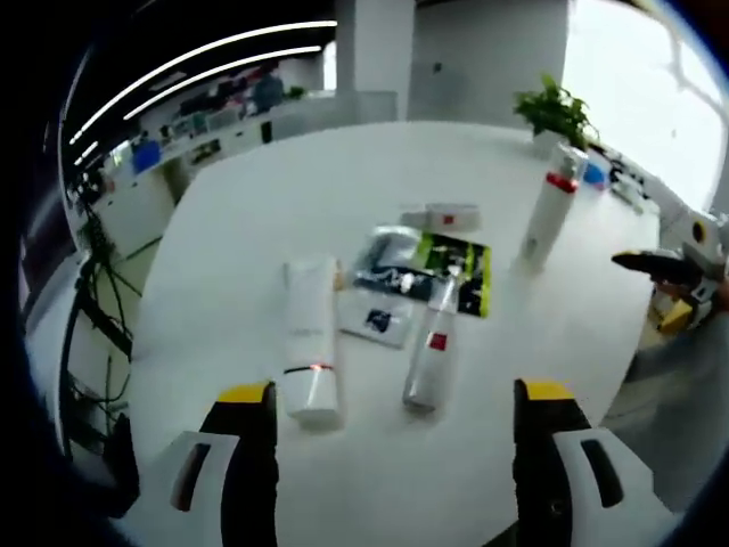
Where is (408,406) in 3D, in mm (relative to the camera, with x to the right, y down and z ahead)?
(17, 100, 174)

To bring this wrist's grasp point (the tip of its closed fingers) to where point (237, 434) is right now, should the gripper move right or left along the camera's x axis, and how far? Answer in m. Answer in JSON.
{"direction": "left", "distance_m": 0.049}

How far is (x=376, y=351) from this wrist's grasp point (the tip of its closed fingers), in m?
0.085

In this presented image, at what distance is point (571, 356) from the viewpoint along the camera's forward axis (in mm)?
194

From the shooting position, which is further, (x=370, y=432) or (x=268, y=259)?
(x=268, y=259)

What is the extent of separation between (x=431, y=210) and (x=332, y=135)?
0.687m

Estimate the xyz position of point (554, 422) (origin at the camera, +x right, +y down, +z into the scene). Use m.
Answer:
(0.060, 0.051, 0.061)

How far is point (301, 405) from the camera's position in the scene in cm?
14.6

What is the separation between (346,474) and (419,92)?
3549 mm

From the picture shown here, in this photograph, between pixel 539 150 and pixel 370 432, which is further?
pixel 539 150

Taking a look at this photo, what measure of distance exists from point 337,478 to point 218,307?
0.739 ft

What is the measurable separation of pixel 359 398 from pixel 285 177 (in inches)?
19.74

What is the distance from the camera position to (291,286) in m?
0.237

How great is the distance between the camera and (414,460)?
14.2 cm

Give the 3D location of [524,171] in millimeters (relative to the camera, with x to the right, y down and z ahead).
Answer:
(394, -313, 563)

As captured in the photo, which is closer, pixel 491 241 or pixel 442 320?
pixel 442 320

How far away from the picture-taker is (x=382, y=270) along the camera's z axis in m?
0.272

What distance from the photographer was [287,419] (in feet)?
0.526

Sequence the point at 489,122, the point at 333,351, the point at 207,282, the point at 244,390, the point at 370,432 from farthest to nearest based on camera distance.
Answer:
the point at 489,122 > the point at 207,282 > the point at 333,351 > the point at 370,432 > the point at 244,390

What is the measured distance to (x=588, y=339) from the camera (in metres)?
0.205

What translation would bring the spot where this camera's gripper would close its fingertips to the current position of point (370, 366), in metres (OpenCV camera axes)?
(-0.012, 0.023, 0.074)

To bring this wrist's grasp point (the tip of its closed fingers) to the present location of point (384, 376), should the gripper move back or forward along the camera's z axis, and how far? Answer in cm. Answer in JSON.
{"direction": "forward", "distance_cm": 6.7}

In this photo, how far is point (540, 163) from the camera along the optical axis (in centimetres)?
65.8

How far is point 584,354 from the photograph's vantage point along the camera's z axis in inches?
7.56

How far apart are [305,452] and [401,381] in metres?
0.100

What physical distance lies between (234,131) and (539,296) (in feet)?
7.590

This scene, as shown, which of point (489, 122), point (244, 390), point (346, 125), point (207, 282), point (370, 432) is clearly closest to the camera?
point (244, 390)
